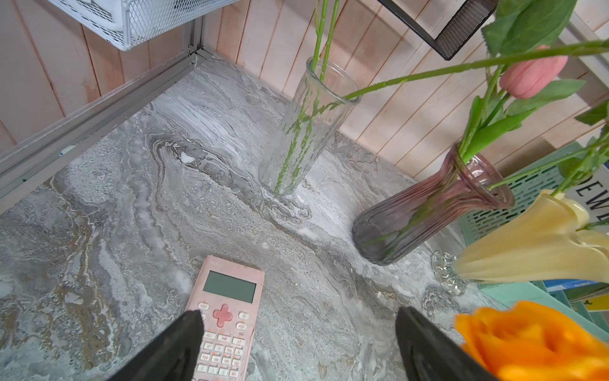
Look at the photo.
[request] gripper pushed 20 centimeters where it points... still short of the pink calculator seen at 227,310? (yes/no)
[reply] no
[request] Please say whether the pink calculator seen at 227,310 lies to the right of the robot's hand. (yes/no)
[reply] no
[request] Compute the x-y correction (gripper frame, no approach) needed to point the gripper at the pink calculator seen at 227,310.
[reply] 8.2 centimeters left / 13.1 centimeters down
